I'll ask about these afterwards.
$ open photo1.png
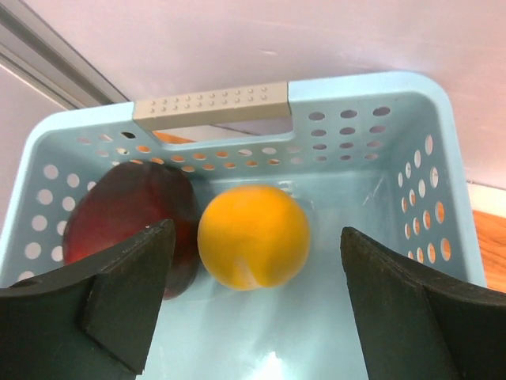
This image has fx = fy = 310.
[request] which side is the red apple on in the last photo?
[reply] Left
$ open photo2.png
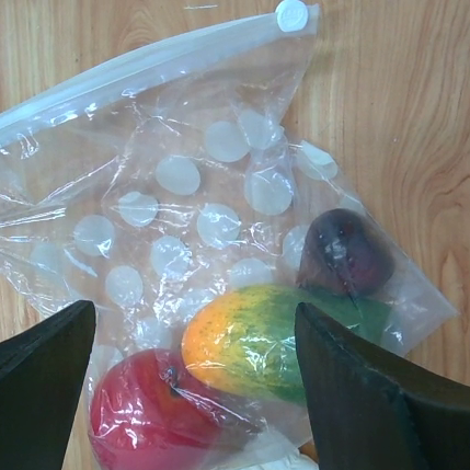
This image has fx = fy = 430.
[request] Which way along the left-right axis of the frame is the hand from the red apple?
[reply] Right
